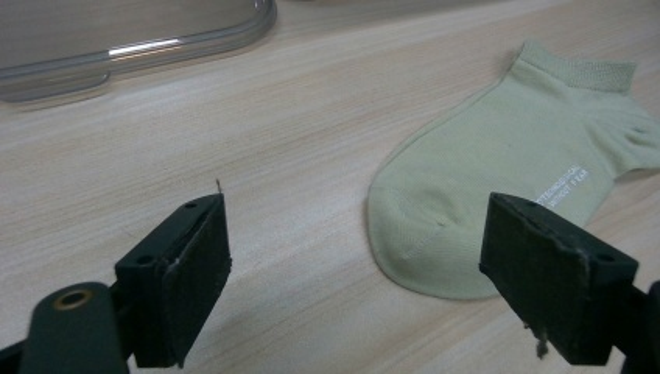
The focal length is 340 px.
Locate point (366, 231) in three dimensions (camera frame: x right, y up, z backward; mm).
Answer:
(15, -18, -139)

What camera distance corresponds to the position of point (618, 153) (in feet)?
0.603

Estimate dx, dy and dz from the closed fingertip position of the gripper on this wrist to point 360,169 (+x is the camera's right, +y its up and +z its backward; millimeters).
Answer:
(4, 16, -40)

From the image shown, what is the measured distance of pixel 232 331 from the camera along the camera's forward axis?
113 millimetres

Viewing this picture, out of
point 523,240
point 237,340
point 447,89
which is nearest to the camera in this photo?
point 523,240

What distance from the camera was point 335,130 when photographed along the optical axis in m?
0.163

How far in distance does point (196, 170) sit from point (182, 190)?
0.011 meters

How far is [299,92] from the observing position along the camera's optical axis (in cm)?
17.1

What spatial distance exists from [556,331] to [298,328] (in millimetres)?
79

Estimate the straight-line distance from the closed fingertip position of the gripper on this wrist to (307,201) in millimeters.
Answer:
34

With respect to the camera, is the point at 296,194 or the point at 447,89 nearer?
the point at 296,194

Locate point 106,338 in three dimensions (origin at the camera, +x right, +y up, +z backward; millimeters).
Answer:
(-32, -22, -48)

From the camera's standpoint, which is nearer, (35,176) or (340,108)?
(35,176)

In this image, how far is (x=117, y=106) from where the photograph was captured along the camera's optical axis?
150 millimetres

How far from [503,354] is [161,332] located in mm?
118

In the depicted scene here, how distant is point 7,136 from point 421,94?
7.43 inches

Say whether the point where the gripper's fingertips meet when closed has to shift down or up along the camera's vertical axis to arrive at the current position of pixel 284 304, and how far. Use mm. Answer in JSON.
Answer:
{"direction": "down", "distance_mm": 34}

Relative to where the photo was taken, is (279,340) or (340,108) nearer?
(279,340)

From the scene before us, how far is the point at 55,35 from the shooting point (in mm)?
164

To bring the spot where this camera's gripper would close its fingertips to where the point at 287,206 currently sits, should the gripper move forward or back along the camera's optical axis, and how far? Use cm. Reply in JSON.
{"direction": "forward", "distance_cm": 2.5}

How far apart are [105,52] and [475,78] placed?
197 millimetres

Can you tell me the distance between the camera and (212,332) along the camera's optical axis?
0.367ft

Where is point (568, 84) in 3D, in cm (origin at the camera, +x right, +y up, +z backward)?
(14.9, 6.4, -20.9)

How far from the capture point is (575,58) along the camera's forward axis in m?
0.224

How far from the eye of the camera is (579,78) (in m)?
0.213

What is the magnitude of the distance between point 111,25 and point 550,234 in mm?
210

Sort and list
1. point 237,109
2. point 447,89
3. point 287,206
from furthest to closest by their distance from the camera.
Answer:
point 447,89, point 237,109, point 287,206
